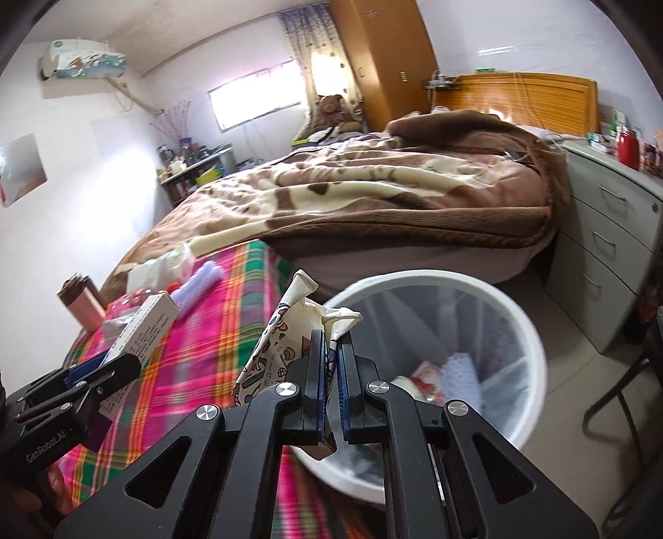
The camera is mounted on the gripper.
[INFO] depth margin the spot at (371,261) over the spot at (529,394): 397 mm
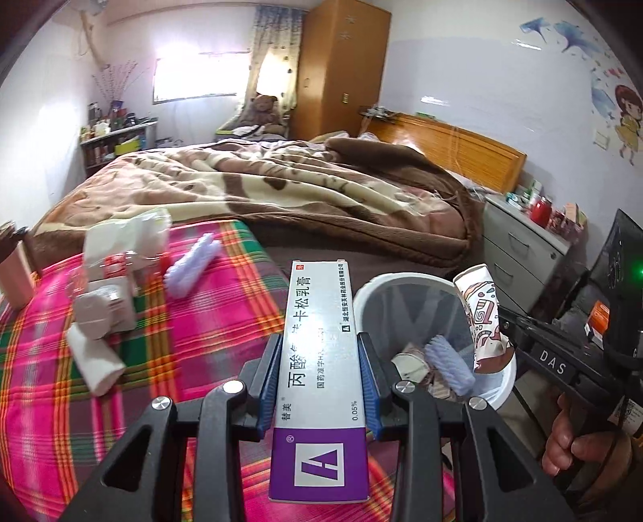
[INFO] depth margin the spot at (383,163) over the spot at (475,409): 1001 mm
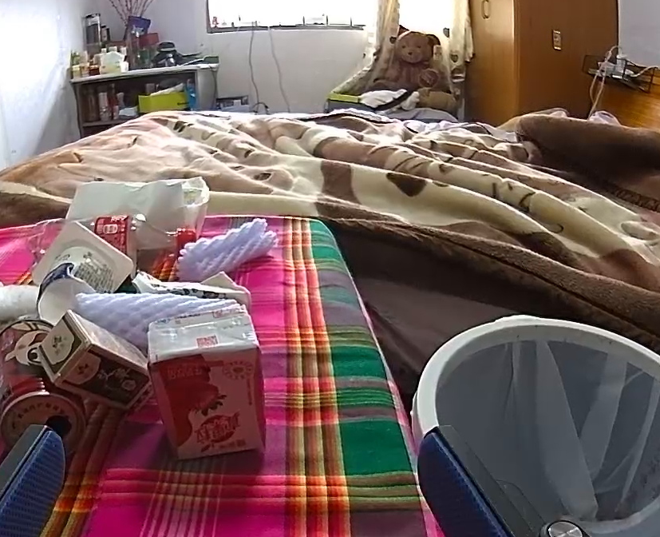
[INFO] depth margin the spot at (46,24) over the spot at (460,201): 1115 mm
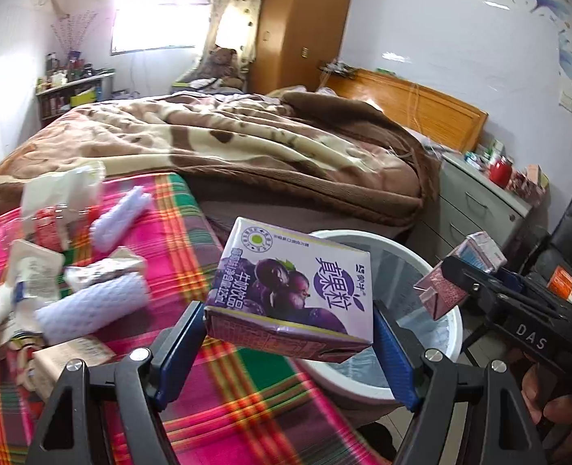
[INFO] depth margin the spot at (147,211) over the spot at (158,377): 257 mm
